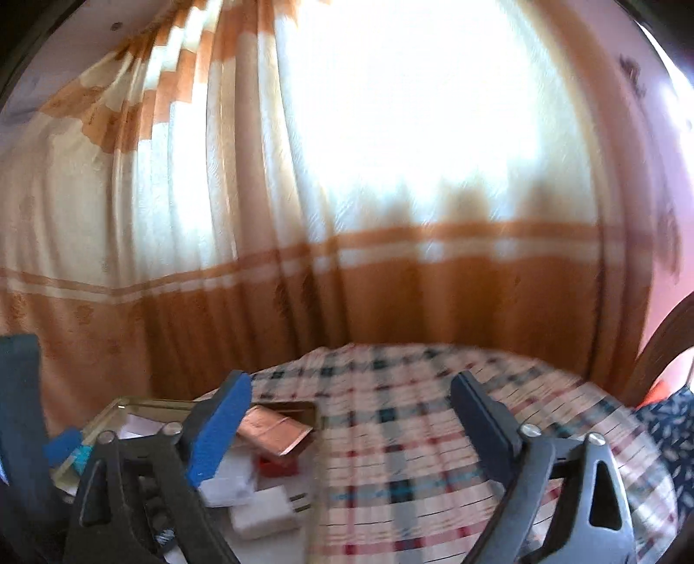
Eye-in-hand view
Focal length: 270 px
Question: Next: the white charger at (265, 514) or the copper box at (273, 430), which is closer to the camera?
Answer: The nearer one is the white charger.

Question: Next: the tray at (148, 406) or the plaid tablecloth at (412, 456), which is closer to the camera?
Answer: The nearer one is the plaid tablecloth.

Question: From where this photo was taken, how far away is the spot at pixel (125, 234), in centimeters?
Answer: About 83.9 cm.

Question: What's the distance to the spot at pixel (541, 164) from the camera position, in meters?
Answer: The spot at pixel (541, 164) sits about 0.372 m away.

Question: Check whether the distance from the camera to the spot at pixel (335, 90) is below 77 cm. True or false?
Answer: True.

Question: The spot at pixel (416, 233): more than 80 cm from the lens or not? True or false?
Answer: False.

